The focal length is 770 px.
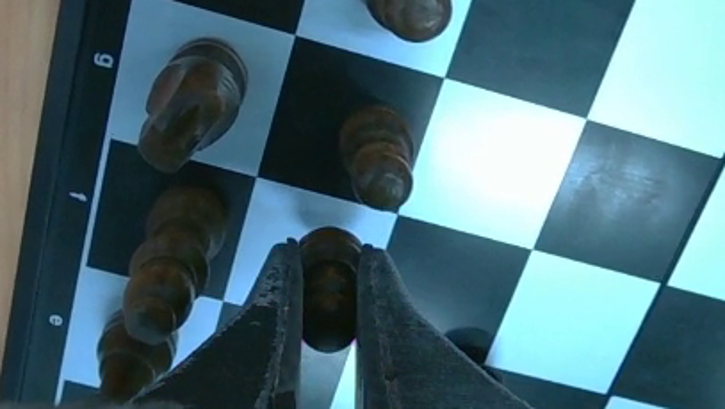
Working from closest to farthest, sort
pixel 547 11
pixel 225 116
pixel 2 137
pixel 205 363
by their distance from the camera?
pixel 205 363
pixel 225 116
pixel 547 11
pixel 2 137

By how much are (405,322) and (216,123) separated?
0.049 meters

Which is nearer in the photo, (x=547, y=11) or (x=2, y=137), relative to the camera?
(x=547, y=11)

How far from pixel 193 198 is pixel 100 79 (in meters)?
0.031

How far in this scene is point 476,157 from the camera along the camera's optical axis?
0.165 metres

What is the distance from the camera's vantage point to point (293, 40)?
0.503 feet

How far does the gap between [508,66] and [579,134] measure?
2.2 centimetres

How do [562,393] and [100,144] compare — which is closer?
[100,144]

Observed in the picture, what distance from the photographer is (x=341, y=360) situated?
0.605ft

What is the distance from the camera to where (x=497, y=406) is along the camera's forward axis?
3.09 inches

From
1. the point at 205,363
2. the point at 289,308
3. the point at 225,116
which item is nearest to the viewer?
the point at 205,363

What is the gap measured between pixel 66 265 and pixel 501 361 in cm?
10.3

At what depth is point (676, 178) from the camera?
0.552ft

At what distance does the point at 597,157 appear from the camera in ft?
0.544

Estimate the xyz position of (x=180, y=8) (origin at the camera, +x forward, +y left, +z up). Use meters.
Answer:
(0.150, 0.036, 0.039)

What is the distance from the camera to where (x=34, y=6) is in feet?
0.540

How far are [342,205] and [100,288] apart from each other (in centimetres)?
5.9

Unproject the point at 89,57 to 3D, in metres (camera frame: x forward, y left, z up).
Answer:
(0.153, 0.055, 0.030)

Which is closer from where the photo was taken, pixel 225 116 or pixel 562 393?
pixel 225 116

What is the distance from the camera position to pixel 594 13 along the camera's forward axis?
15.4 cm

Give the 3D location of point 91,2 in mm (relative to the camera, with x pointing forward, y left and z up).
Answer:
(149, 54, 40)

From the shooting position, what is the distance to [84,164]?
0.162m

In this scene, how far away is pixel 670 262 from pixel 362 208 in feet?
0.233
